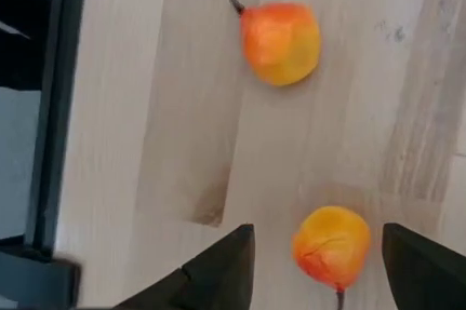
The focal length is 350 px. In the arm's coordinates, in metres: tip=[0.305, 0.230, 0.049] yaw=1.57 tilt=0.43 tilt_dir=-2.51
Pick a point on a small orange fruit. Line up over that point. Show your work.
Small orange fruit: at (331, 241)
Spot straight below the gripper: (328, 226)
Gap right in the image ≈ 0.001 m
Gap up in the image ≈ -0.005 m
Image right, in the arm's axes = (cos(yaw), sin(yaw)) = (cos(1.57), sin(1.57)) = (0.001, 1.000)
Image up, in the arm's axes = (-sin(yaw), cos(yaw)) = (-1.000, 0.001)
Move = gap right * image right + gap up * image up = 0.001 * (0.001, 1.000) + (-0.005) * (-1.000, 0.001) = (0.005, 0.001) m
Target = tip + move = (0.305, 0.230) + (0.005, 0.001) = (0.310, 0.231) m
Distance to move = sqrt(0.005^2 + 0.001^2) = 0.005 m
Lined up already (within 0.02 m)? 0.005 < 0.02, so yes
